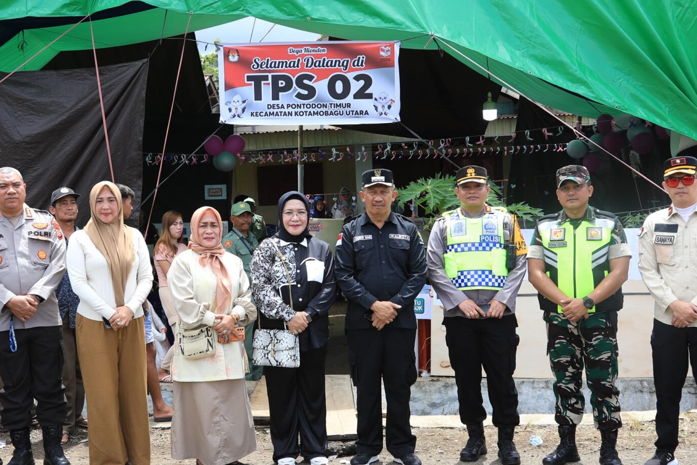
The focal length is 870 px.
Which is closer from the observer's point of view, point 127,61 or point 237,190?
point 127,61

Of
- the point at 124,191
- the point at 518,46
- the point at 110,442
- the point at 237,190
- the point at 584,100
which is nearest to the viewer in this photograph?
the point at 110,442

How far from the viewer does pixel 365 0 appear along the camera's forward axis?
7.96 m

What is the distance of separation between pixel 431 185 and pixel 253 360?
3.59 metres

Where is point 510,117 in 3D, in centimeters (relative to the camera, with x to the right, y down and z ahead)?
(244, -175, 1357)

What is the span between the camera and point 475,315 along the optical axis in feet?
17.7

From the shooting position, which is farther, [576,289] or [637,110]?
[637,110]

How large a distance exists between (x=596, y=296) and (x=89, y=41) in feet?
21.7

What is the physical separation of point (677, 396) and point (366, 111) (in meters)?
3.98

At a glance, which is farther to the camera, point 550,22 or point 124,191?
point 550,22

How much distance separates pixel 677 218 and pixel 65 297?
13.3 ft

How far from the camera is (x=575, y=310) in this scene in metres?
5.30

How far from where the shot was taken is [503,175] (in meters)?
15.7

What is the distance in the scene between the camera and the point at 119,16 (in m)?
9.34

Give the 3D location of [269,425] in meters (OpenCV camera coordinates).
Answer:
(-0.61, 1.49, 6.63)

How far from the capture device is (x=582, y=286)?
537 centimetres

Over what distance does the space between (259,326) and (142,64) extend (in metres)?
3.30

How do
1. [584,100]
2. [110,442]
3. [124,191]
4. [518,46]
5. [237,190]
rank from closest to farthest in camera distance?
[110,442] < [124,191] < [518,46] < [584,100] < [237,190]

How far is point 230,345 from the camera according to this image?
537 centimetres

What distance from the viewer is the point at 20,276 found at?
5172 mm

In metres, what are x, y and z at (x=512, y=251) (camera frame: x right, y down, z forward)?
(1.02, 0.12, 5.59)

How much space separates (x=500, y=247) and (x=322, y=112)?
3.14 metres

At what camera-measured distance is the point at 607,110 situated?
10.7m
